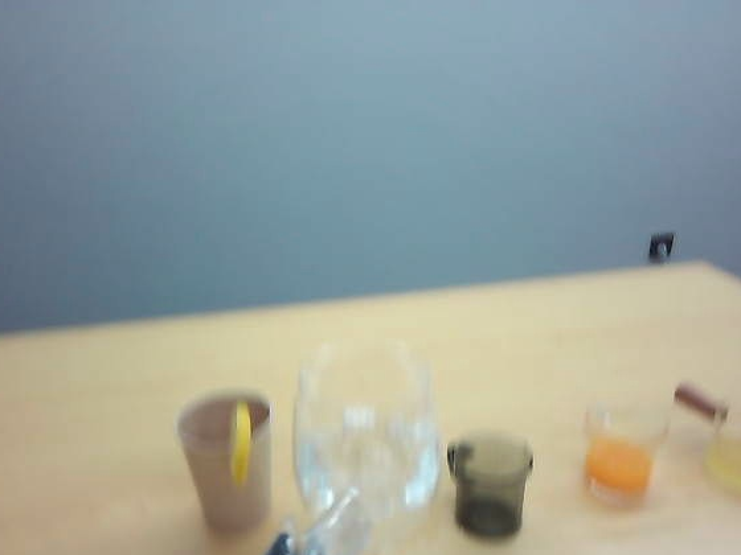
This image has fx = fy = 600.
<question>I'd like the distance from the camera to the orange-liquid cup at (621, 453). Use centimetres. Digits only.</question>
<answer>47</answer>
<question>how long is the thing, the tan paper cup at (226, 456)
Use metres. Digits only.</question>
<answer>0.11</answer>
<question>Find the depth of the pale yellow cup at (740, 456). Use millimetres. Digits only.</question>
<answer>501</answer>
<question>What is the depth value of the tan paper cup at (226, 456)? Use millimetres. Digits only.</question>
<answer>418</answer>
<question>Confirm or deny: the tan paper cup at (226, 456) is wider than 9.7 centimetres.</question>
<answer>nope</answer>
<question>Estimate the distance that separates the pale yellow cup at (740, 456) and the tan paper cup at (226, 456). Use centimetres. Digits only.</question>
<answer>42</answer>
